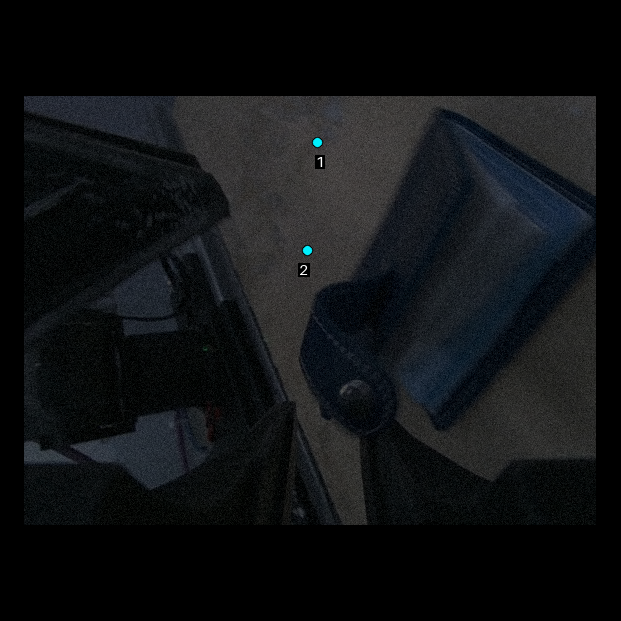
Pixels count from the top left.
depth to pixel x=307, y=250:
11 in
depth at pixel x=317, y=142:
10 in
